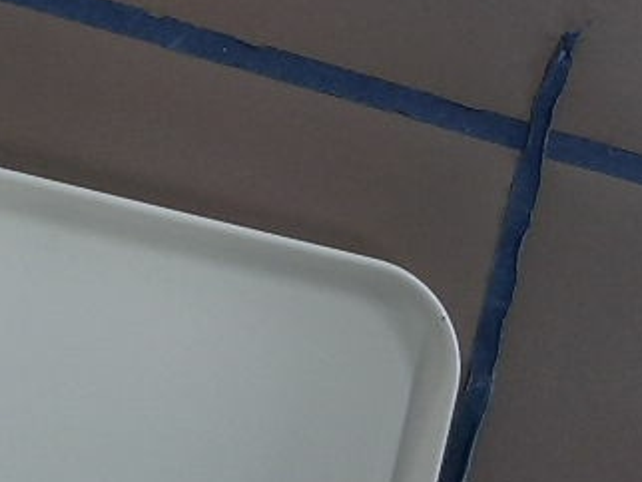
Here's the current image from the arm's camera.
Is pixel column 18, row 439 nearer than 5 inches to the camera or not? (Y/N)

N

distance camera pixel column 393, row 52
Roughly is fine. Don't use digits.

twelve inches

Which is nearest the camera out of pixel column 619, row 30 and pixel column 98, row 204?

pixel column 98, row 204

